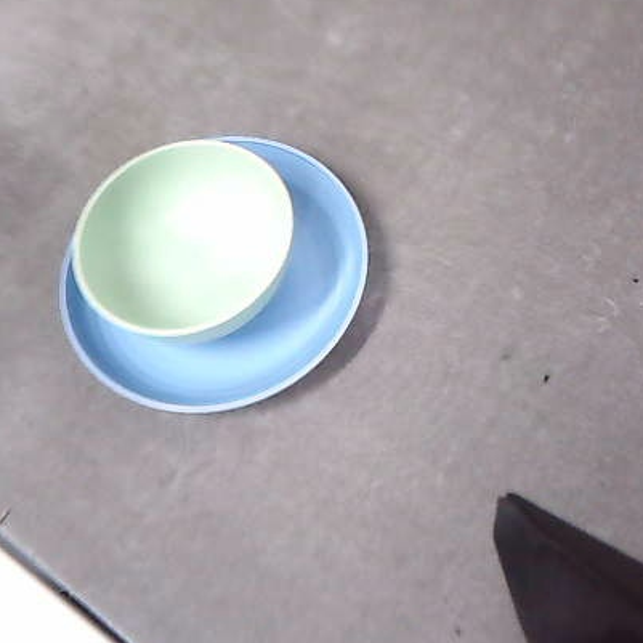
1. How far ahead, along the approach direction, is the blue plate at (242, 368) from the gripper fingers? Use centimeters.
~30.6 cm
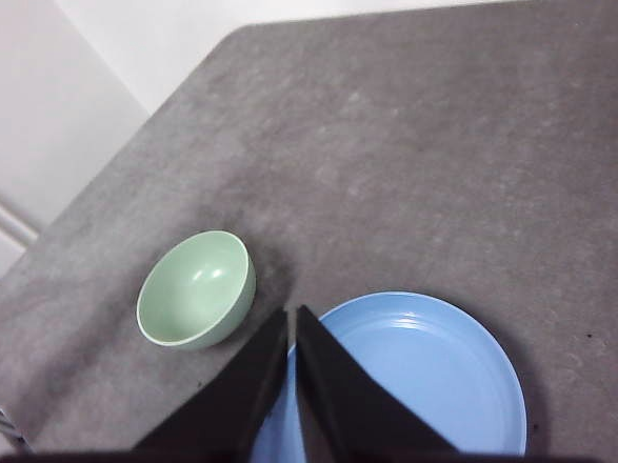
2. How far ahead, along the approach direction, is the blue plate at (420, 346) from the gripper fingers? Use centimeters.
~23.0 cm
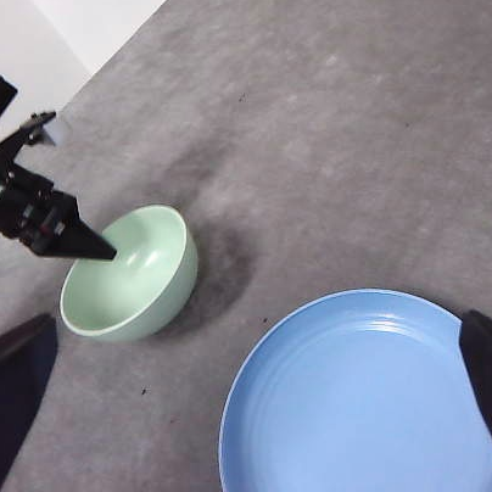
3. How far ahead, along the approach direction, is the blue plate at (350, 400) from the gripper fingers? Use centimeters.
~21.0 cm
